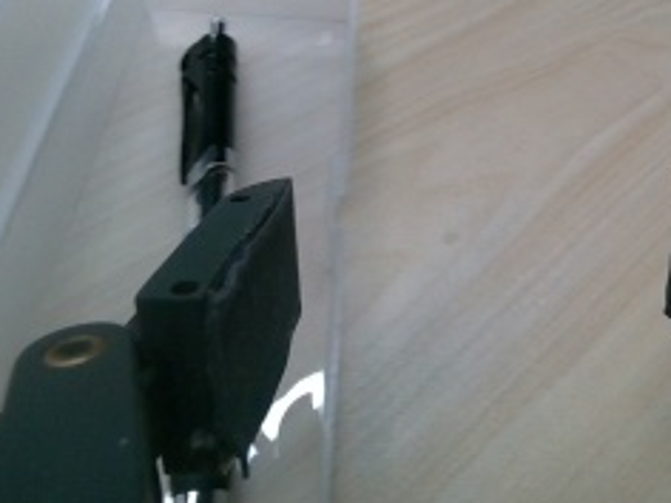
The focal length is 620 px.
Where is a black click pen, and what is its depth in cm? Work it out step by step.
Position in the image: (208, 61)
Opposite edges: (183, 117), (234, 117)
Size in the image = 234 - 183 = 51 px
Physical size ~ 1.3 cm
Distance = focal length * physical size / size in the image = 620 * 1.3 / 51 = 15.8 cm
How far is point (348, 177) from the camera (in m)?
0.174
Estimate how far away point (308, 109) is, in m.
0.186
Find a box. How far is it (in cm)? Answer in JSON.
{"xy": [7, 32], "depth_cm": 15.0}
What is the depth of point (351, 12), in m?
0.193
